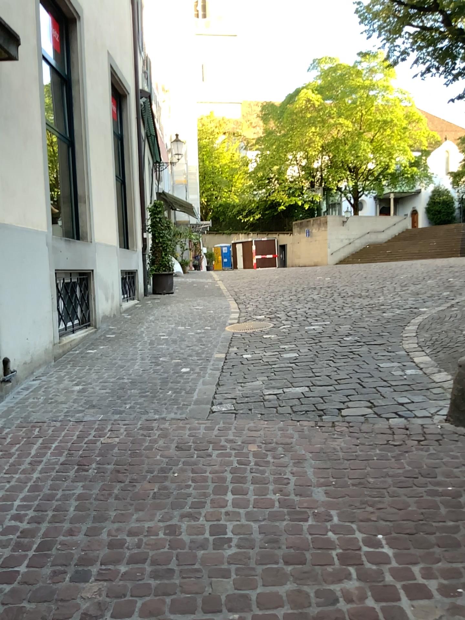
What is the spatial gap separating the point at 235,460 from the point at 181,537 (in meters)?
0.82

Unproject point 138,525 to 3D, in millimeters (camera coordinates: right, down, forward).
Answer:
(-441, 1049, 2422)

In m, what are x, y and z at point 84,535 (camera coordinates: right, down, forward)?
(-0.67, 1.07, 2.36)

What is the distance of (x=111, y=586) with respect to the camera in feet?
6.61

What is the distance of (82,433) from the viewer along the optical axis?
356 cm

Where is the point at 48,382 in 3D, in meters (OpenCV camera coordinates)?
(-1.65, 0.72, 4.64)

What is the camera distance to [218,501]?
2609 millimetres

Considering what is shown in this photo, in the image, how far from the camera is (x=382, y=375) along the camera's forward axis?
4.56 meters

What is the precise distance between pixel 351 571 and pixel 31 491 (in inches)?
68.3

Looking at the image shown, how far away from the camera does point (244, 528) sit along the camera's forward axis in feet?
7.75

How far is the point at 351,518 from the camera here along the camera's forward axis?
2404 mm

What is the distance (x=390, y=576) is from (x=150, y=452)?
167 centimetres

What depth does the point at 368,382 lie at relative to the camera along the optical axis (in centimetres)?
443

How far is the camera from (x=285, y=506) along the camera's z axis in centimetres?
253

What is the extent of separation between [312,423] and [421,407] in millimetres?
938

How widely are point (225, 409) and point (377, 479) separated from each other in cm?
154

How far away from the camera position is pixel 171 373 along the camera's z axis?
16.1 feet
